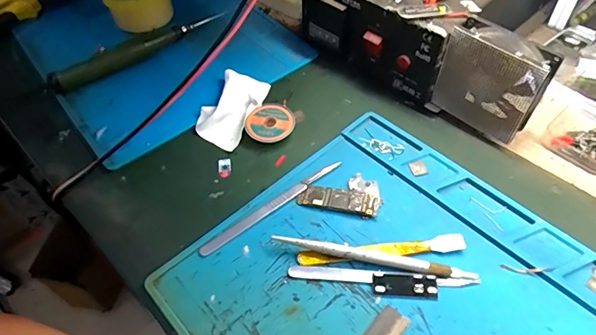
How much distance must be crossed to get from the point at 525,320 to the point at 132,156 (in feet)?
1.102

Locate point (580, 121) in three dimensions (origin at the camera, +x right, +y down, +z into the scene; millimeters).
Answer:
(250, -41, 378)

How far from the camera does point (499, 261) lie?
30.3cm

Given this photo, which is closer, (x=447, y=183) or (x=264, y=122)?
(x=447, y=183)

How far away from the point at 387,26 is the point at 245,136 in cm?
15.7

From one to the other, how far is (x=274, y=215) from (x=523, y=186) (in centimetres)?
20.3

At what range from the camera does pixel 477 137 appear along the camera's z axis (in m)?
0.382

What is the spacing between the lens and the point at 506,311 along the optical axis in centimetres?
28.3

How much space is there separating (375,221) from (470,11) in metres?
0.190

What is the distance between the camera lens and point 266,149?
0.385m

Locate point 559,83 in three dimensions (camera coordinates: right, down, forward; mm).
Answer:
(254, -81, 415)

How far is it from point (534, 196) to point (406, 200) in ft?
0.337

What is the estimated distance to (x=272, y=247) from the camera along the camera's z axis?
12.62 inches

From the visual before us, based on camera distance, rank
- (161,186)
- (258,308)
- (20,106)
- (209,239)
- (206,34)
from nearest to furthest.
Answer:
1. (258,308)
2. (209,239)
3. (161,186)
4. (20,106)
5. (206,34)

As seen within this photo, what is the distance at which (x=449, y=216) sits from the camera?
1.076 feet

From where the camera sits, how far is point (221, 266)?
31.3 centimetres

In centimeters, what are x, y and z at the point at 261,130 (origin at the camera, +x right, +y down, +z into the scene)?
(-3.3, -3.3, 38.4)

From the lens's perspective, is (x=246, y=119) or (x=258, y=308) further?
(x=246, y=119)

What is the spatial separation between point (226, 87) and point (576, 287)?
324 millimetres

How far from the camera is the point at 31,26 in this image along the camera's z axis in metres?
0.499

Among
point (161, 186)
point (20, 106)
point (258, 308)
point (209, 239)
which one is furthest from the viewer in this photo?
point (20, 106)

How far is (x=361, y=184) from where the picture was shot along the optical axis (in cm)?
35.2
